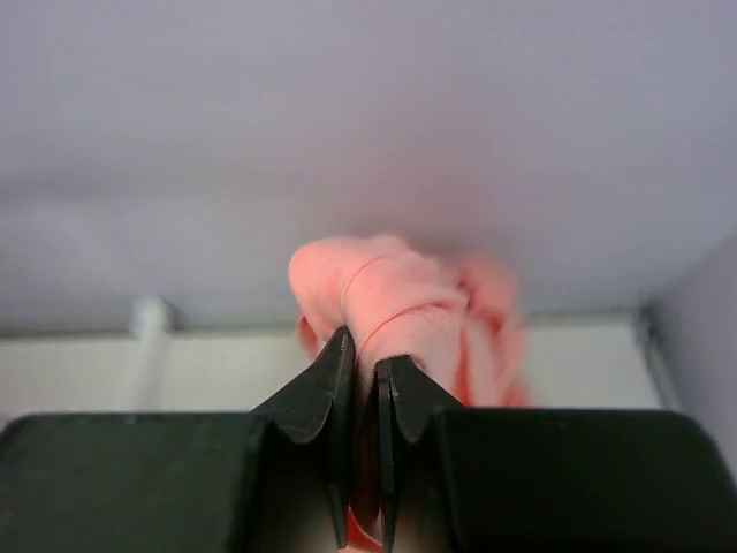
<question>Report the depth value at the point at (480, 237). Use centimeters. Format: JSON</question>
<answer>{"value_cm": 46}</answer>
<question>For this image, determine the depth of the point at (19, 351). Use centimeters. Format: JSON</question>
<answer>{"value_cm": 54}</answer>
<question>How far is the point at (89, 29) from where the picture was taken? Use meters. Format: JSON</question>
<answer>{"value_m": 0.27}</answer>
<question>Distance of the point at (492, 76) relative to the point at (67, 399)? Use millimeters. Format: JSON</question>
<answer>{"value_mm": 550}</answer>
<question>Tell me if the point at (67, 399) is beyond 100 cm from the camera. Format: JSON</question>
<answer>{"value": false}</answer>
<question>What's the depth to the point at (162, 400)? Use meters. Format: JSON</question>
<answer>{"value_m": 0.52}</answer>
